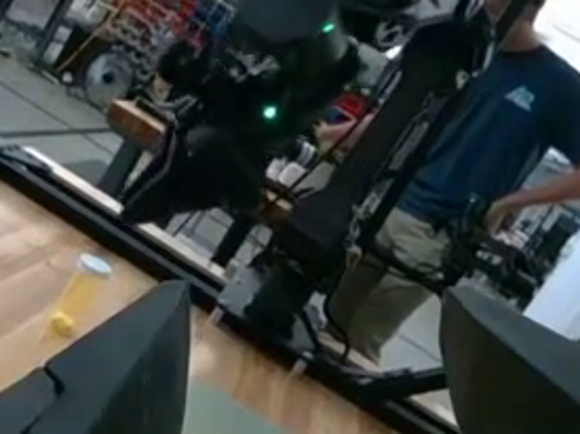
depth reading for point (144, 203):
50 centimeters
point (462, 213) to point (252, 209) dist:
153 centimeters
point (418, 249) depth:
194 centimeters
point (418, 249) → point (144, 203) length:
152 centimeters
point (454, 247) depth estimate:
193 centimeters
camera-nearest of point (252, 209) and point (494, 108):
point (252, 209)
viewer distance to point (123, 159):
192 centimeters
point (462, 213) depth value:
191 centimeters
